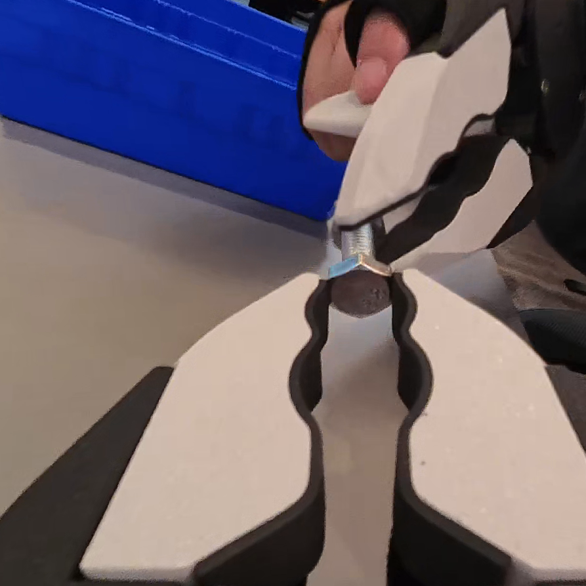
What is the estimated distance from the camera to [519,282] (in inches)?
84.47

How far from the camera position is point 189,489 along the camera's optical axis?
73 millimetres

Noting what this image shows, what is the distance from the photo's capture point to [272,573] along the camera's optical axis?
2.74 inches

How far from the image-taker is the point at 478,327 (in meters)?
0.100

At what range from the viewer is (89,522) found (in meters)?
0.071

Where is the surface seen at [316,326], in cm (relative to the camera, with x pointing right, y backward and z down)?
(0.6, -11.0, 0.7)

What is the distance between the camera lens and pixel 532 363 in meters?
0.089

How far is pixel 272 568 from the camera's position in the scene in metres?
0.069

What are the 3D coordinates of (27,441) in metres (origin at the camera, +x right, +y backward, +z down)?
(-0.109, -0.239, 0.064)

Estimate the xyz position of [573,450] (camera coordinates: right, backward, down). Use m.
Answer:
(0.042, -0.071, 0.023)

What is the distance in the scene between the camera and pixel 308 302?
0.372ft

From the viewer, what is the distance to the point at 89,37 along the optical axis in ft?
1.301
